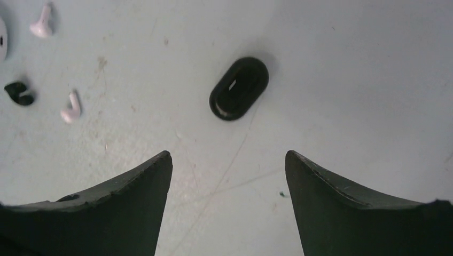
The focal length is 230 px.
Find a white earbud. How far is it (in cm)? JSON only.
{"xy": [70, 114], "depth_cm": 23.7}
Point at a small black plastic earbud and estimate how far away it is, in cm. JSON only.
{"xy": [16, 87], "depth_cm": 23.5}
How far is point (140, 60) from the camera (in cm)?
23.4
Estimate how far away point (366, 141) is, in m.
0.238
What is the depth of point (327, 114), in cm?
23.5
